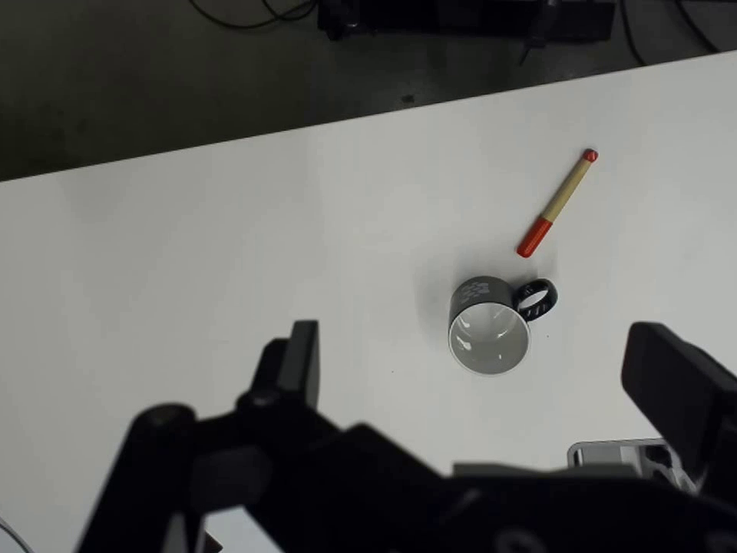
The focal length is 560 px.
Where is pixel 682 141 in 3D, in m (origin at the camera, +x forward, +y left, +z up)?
(0.605, -0.336, 0.144)

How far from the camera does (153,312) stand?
0.780 metres

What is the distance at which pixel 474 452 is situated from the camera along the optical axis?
2.449 feet

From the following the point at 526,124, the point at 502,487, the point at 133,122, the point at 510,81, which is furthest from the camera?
the point at 133,122

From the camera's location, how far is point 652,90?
597 millimetres

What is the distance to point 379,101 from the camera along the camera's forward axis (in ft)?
4.783

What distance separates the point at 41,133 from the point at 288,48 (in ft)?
2.559

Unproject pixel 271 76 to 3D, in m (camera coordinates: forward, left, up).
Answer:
(1.487, 0.256, 0.528)

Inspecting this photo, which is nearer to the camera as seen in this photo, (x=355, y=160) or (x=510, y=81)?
(x=355, y=160)

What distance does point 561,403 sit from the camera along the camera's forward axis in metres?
0.705

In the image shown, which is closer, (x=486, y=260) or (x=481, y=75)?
(x=486, y=260)

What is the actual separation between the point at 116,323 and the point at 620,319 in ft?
2.191

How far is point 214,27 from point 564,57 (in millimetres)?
894

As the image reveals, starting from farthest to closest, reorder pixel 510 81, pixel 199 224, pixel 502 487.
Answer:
pixel 510 81 > pixel 199 224 > pixel 502 487

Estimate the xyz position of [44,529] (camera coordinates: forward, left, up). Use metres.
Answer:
(0.926, 0.535, -0.418)

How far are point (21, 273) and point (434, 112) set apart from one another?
24.47 inches

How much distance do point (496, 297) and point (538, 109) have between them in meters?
0.213

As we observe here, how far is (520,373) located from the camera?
2.314 feet

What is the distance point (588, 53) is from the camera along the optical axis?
1.352m

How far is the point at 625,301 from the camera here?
658 mm

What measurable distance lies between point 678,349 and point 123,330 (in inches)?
30.89

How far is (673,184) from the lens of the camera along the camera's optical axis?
2.024 ft

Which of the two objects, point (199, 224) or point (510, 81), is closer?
point (199, 224)
